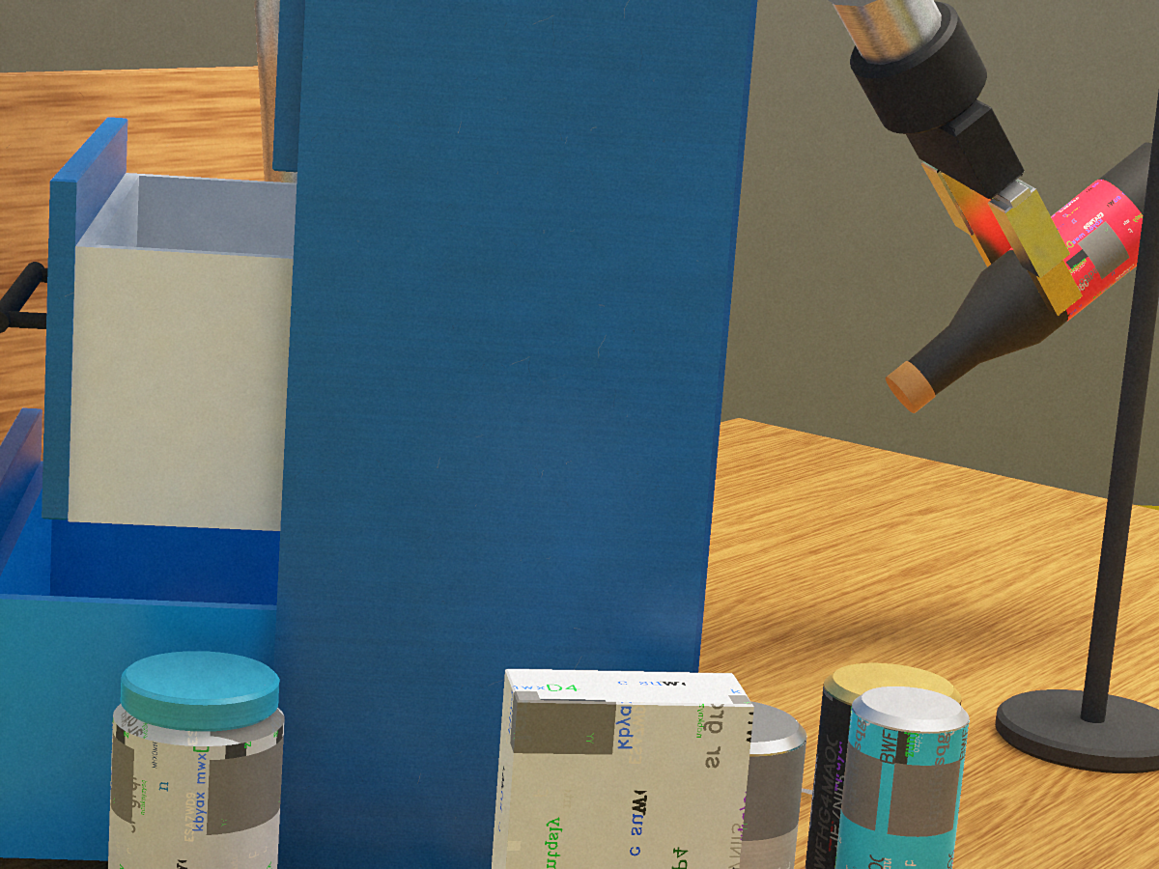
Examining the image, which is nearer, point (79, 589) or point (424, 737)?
point (424, 737)

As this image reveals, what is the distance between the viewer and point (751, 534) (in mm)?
1900

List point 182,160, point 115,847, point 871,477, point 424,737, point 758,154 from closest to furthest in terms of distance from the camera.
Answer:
point 115,847, point 424,737, point 182,160, point 871,477, point 758,154

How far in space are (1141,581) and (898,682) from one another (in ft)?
2.378

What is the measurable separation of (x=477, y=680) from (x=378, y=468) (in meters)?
0.115

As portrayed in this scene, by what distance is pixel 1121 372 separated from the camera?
4.747m

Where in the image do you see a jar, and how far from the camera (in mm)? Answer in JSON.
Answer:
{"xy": [196, 764], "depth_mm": 1074}

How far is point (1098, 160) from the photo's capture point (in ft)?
15.235

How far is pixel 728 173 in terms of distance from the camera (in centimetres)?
112.6

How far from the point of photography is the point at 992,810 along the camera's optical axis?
1357mm

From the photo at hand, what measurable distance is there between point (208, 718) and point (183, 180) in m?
0.407

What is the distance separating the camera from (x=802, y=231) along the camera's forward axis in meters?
4.605

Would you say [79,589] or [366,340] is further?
[79,589]

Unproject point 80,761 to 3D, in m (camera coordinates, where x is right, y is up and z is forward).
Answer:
(-0.239, -0.157, 1.173)

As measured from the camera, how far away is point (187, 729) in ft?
3.524

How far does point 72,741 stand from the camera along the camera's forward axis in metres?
1.171

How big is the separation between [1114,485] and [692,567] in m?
0.381

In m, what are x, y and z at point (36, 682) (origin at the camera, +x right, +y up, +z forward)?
(-0.258, -0.118, 1.162)
